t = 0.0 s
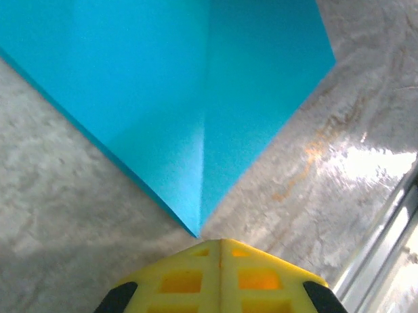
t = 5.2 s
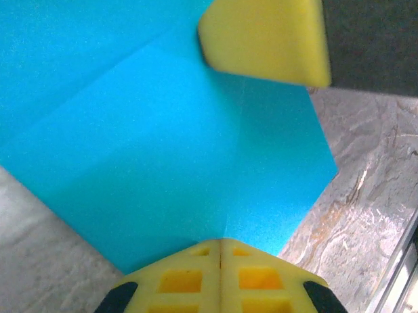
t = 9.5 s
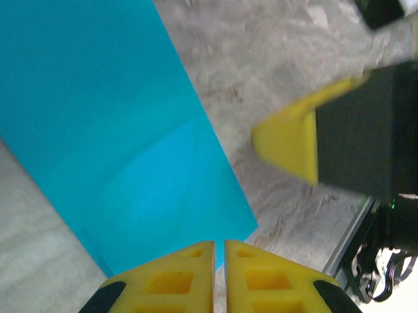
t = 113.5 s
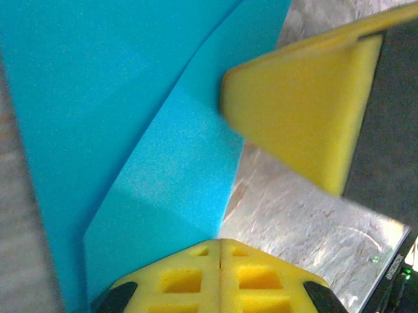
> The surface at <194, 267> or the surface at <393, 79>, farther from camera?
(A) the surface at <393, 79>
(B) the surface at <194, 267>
B
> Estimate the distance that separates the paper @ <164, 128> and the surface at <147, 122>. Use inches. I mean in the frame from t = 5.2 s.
0.2 inches.
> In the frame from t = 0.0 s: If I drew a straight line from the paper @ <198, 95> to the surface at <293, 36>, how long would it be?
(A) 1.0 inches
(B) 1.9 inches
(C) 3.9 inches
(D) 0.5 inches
B
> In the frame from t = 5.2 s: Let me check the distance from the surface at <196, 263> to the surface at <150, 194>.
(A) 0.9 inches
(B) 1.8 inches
A
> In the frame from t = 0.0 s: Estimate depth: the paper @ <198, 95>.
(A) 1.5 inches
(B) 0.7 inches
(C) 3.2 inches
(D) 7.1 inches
C
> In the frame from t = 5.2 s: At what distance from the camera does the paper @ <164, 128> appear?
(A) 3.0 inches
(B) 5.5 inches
A
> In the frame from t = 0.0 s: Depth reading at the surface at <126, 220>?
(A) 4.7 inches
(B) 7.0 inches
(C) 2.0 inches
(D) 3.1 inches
D
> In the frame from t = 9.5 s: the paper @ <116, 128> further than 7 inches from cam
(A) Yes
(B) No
B
